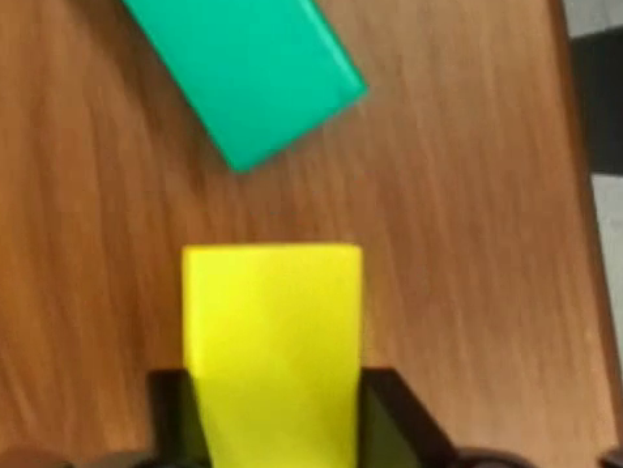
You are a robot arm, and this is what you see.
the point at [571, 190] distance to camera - 22.3 cm
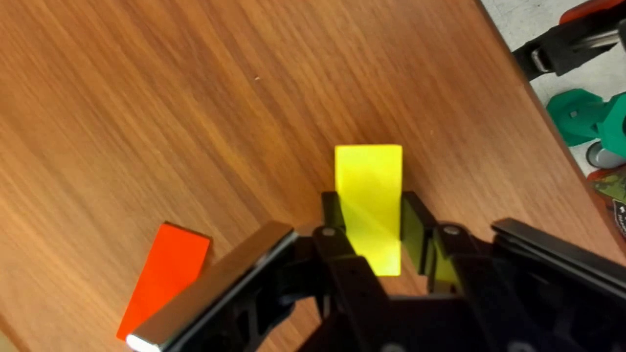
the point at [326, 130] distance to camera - 18.3 cm
